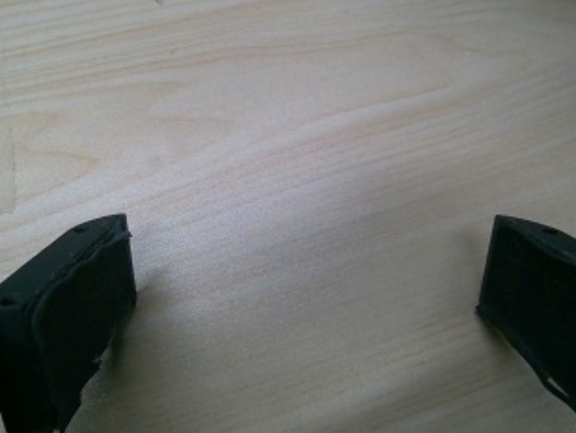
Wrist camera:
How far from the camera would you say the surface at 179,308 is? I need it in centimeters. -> Looks like 10.4 cm.
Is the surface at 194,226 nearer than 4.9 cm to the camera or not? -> no
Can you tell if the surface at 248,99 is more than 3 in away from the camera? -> yes
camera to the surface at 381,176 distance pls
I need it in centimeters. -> It's about 12.7 cm away.
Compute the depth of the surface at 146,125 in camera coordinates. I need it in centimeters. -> It's about 13.0 cm away.
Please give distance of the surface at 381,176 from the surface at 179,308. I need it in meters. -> It comes to 0.071 m.
